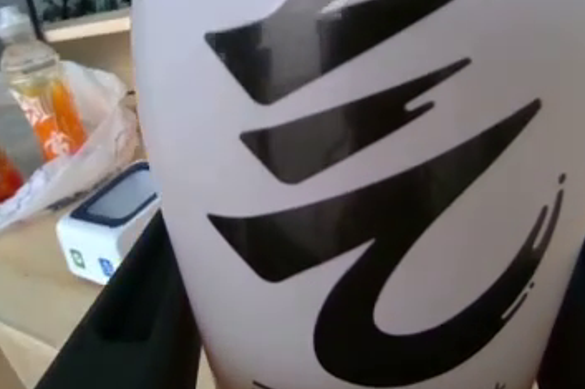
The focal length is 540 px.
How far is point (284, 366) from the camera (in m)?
0.079
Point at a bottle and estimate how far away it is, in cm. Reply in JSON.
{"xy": [32, 68], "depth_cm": 67.3}
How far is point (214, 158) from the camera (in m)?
0.066
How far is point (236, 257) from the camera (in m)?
0.072
